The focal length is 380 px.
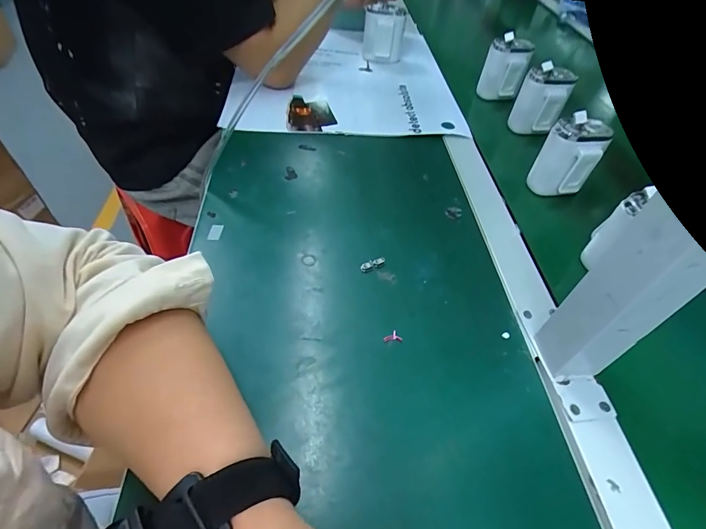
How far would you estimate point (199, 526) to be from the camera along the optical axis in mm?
160

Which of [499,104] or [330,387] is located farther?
[499,104]

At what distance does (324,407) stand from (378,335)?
7.3 cm

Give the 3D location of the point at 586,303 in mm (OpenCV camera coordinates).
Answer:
(161, 27, 263)

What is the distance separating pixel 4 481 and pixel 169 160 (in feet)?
1.922

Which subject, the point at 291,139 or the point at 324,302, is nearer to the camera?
the point at 324,302

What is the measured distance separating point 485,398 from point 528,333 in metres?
0.078

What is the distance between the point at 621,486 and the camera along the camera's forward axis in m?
0.254

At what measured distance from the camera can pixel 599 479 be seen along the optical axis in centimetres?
25.6

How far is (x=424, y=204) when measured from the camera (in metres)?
0.434

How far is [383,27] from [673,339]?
1.943 feet

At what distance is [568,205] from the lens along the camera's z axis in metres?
0.479

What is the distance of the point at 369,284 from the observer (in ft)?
1.162

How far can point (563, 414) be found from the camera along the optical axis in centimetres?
28.2

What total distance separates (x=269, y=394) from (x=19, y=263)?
172 mm

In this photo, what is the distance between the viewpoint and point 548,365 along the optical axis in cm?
30.3

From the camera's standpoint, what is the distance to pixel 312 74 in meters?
0.573

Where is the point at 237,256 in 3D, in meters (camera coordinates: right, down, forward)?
(-0.111, -0.007, 0.372)

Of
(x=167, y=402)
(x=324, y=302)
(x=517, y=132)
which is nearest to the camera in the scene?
(x=167, y=402)

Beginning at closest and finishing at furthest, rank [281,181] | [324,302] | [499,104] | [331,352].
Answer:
[331,352], [324,302], [281,181], [499,104]

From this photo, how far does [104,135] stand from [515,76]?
26.14 inches

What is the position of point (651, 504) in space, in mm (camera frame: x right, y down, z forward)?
(195, 157, 249)

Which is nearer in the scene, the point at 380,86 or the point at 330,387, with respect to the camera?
the point at 330,387
